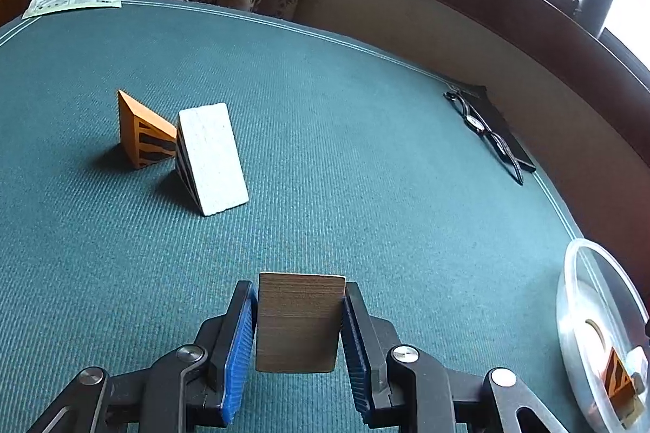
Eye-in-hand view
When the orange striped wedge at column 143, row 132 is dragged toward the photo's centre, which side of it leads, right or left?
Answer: Right
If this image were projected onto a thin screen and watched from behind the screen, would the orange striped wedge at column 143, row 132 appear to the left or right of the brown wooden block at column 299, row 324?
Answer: Right
